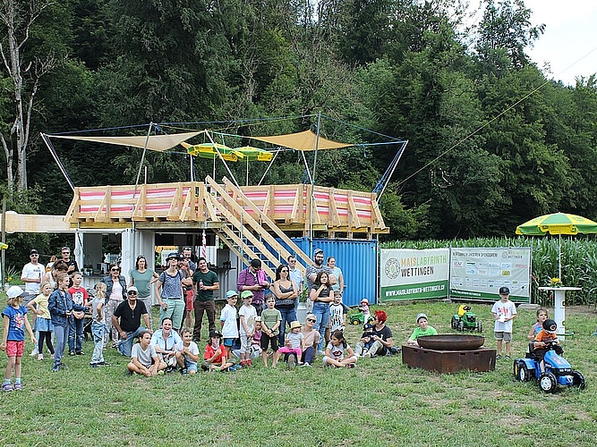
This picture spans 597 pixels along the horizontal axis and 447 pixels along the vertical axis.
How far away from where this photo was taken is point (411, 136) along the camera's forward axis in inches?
1732

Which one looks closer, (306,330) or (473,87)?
(306,330)

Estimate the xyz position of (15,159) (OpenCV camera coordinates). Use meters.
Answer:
(-14.62, -3.31, 38.51)

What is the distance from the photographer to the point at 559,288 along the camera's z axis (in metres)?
13.4

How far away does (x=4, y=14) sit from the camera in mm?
34662

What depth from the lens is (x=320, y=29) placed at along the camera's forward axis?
158 ft

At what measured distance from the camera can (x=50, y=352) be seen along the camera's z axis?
40.7 ft

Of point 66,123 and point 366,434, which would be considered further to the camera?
point 66,123

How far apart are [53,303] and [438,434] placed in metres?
6.32

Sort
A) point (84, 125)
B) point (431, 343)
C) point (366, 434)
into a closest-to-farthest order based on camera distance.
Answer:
point (366, 434)
point (431, 343)
point (84, 125)

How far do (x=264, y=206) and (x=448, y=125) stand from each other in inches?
988

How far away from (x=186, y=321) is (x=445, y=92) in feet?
104

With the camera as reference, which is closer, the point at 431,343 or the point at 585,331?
the point at 431,343

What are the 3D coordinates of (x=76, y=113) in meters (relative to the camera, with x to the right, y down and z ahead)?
(-12.17, -6.06, 40.93)

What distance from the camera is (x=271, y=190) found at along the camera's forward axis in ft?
66.7

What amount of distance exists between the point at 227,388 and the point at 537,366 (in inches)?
159

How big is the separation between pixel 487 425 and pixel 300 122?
112 ft

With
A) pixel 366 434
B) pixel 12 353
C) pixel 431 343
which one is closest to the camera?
pixel 366 434

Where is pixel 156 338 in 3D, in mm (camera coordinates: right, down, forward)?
(-2097, 1695, 11035)

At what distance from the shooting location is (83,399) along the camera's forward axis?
8.93m

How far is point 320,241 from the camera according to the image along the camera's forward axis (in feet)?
63.7

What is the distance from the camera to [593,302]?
2246 cm

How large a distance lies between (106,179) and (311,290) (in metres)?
30.1
